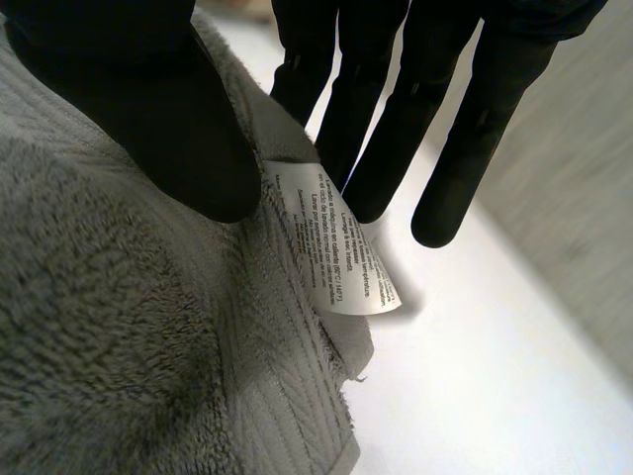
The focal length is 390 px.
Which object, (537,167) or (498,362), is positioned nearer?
(498,362)

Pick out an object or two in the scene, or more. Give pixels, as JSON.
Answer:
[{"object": "white care label", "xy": [331, 242]}]

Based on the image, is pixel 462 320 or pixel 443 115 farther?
pixel 443 115

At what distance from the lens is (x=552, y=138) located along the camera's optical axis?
584 millimetres

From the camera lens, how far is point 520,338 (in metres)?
0.450

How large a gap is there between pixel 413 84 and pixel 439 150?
2.019ft

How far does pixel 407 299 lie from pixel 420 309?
16 mm

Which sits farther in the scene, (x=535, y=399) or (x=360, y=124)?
(x=535, y=399)

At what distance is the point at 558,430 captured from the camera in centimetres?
37.3

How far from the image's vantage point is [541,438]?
1.140 ft

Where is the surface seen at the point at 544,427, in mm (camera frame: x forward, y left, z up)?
(361, -217, -182)

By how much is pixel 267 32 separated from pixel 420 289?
1.462 feet

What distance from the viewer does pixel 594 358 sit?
55.9cm

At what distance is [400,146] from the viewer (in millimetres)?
132

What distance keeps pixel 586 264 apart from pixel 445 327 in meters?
0.349

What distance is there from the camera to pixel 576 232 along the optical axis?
1.892 feet

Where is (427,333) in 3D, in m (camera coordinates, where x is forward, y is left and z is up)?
(0.343, -0.101, -0.088)

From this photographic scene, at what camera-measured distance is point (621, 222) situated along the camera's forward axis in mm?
539
